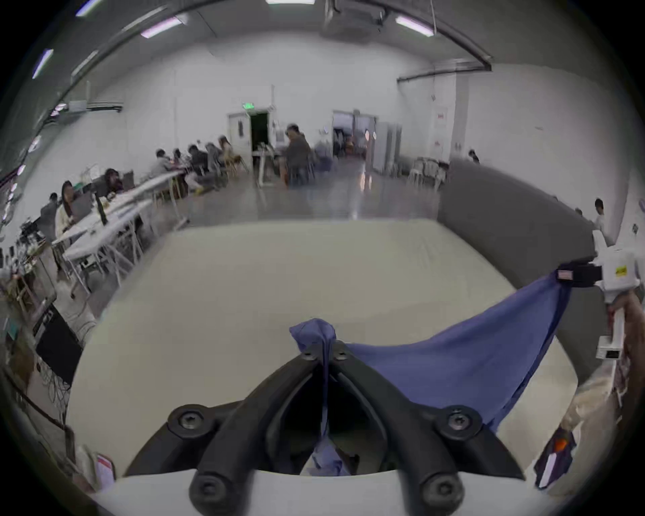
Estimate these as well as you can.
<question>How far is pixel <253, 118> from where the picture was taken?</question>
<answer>490 cm</answer>
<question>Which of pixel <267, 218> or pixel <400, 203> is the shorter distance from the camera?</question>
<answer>pixel <267, 218></answer>
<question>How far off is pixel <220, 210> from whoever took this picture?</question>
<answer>278 cm</answer>
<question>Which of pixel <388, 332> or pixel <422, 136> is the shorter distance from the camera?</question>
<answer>pixel <388, 332></answer>
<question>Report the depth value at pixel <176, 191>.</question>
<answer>343 cm</answer>
